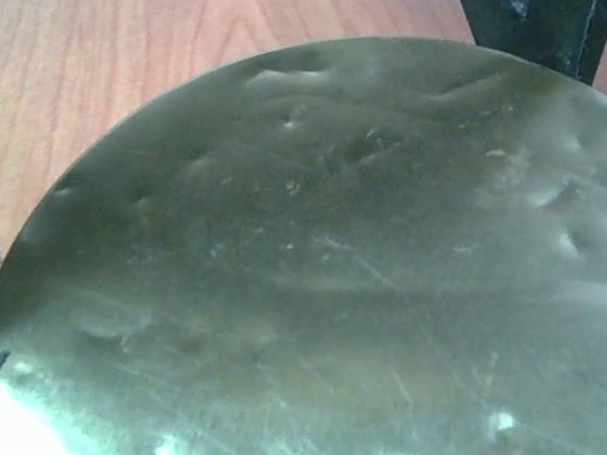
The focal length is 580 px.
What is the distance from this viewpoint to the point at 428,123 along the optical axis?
7.2 cm

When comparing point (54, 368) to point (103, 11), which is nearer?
point (54, 368)

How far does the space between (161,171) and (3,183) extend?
113 mm

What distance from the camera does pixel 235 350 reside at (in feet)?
0.185

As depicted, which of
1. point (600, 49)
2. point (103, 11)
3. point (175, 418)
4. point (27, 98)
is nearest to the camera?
point (175, 418)

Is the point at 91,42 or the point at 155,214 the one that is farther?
the point at 91,42

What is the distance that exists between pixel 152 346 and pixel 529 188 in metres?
0.043

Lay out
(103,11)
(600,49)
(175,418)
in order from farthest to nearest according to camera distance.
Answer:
(103,11), (600,49), (175,418)

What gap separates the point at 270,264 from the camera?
6.2cm

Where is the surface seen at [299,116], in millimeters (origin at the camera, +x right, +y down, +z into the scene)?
(0, -14, 76)

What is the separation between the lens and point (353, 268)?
60mm

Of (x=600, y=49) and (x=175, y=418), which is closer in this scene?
(x=175, y=418)

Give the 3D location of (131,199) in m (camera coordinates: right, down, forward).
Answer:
(-0.020, -0.003, 0.070)

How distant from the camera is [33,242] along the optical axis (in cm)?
6.8

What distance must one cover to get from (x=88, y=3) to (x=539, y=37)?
0.191 metres

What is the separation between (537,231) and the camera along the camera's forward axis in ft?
0.198

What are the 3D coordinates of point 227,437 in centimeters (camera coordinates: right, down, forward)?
(-0.6, 1.8, 5.1)

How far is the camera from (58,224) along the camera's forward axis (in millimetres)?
69

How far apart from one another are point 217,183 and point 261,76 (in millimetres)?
20

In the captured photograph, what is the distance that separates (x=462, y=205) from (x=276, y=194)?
21 millimetres

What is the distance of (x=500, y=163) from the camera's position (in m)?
0.067

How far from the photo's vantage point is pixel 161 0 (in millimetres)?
219

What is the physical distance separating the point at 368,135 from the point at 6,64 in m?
0.171
